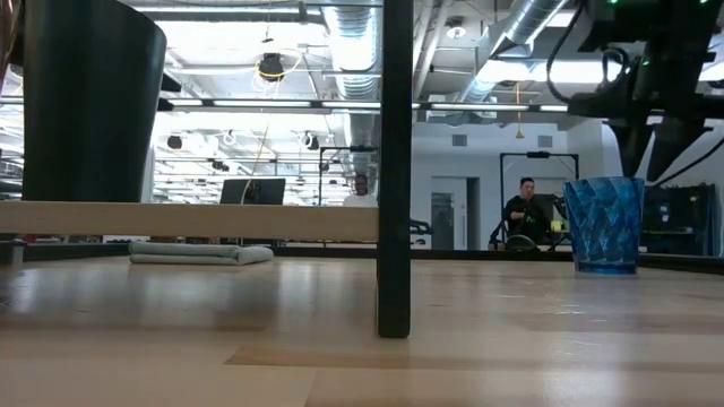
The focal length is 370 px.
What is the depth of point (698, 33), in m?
0.38
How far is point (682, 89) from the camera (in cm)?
40.0
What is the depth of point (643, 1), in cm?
38.5
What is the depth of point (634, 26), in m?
0.40
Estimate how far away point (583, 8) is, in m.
0.43
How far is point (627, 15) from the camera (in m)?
0.39
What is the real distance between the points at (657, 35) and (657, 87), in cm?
5.6
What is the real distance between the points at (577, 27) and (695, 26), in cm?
10.8
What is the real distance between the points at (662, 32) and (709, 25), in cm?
3.9
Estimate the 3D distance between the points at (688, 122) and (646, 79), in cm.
7.1
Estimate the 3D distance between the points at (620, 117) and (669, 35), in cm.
9.5
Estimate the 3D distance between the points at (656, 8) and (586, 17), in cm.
6.3
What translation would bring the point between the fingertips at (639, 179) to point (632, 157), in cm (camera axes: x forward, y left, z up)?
-2.4, 2.6, 2.4
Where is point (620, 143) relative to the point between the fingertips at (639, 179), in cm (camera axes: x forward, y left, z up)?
-0.6, 2.8, 4.4
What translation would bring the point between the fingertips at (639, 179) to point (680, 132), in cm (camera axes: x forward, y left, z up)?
-3.4, -2.1, 5.1
